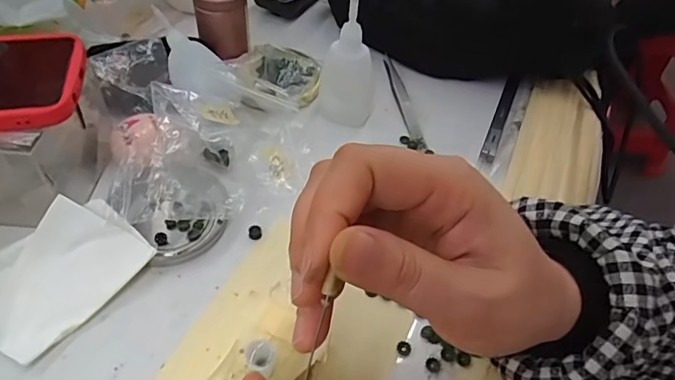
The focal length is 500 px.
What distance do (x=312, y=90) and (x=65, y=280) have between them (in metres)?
0.231

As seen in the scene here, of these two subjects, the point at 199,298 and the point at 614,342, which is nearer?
the point at 614,342

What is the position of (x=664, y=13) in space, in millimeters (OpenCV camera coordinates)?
(724, -391, 1100)

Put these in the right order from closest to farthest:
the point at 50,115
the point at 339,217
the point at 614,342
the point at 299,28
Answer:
the point at 339,217, the point at 614,342, the point at 50,115, the point at 299,28

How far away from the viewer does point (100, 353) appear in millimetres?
270

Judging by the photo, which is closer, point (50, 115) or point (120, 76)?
point (50, 115)

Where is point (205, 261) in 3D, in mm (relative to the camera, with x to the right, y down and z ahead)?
(-83, 45, 311)

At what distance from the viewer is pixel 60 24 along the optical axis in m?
0.393

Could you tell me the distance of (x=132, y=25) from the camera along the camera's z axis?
482 millimetres

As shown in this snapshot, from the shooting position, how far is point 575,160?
40.6 cm

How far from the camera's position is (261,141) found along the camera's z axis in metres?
0.385

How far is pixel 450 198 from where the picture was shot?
0.564ft

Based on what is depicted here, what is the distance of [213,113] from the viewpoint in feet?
1.167

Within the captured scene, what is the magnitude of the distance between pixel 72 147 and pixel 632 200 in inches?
34.09

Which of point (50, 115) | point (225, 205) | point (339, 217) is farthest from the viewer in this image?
point (225, 205)

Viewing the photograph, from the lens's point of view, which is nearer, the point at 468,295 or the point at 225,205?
the point at 468,295

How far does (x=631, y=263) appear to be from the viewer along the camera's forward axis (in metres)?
0.217

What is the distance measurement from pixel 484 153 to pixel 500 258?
0.719 feet

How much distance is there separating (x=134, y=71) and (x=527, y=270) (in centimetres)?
33.0

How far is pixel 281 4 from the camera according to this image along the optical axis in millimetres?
501

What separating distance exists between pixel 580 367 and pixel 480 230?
0.311 feet

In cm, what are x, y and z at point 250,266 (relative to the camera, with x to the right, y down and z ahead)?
(-5.4, 4.8, 30.9)

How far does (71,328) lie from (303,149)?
188 mm
